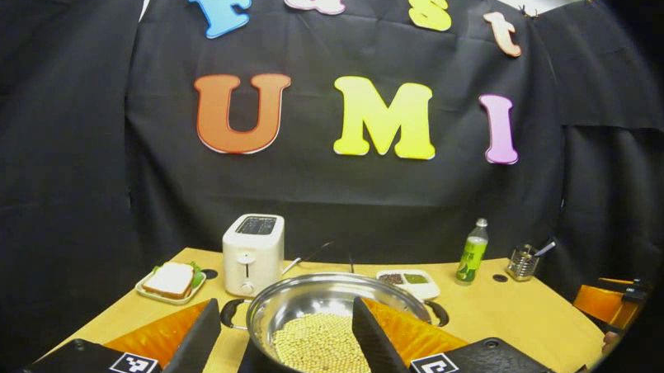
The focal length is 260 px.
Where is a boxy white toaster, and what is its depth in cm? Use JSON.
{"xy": [253, 238], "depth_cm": 52.0}
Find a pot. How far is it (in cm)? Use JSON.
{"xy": [301, 295], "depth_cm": 39.6}
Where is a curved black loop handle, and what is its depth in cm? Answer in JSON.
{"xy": [437, 308], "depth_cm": 43.0}
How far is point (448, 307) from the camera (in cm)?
44.5
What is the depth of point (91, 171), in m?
0.625
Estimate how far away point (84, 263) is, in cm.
58.2
